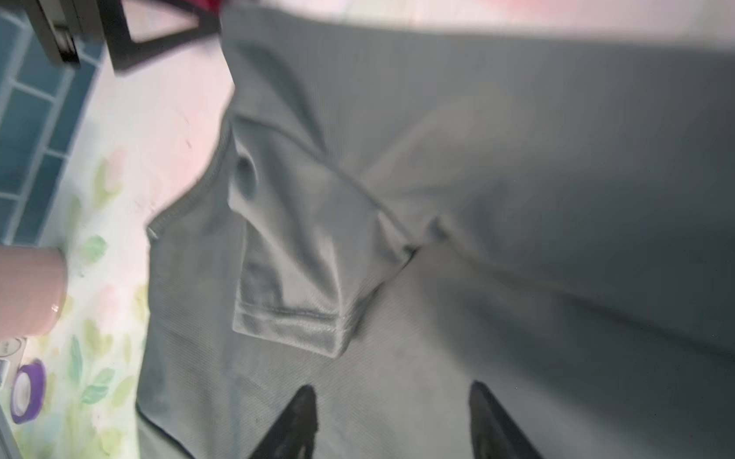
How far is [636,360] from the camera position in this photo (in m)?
0.110

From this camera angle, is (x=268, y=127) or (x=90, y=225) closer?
(x=268, y=127)

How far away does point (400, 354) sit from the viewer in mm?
156

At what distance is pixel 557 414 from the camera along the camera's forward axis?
0.120 m

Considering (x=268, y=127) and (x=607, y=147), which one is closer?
(x=607, y=147)

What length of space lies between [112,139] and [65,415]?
0.844 feet

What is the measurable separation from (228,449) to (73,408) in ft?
0.681

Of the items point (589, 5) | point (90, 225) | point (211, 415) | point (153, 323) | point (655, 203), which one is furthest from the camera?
point (90, 225)

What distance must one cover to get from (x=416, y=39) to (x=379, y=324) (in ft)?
0.525

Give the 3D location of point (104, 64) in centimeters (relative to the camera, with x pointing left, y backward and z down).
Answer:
(30.5, -36.8, -18.1)

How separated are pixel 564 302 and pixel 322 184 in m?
0.143

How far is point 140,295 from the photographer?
272mm

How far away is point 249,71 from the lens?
0.712 feet

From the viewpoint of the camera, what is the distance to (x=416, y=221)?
160mm

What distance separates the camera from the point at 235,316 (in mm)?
213

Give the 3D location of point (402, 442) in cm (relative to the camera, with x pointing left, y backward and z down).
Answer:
(-1.8, -15.0, 10.1)

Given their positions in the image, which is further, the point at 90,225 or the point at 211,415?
the point at 90,225

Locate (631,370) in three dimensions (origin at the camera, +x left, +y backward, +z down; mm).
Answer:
(-105, -111, 52)

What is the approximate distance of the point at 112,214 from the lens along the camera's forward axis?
0.313 meters

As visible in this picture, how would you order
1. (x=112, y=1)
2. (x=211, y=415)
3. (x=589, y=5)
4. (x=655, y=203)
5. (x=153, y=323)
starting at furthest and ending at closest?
(x=153, y=323) → (x=211, y=415) → (x=112, y=1) → (x=589, y=5) → (x=655, y=203)

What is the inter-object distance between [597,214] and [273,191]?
0.547 ft

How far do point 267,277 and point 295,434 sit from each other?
0.139 meters

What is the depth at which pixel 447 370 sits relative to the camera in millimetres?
144
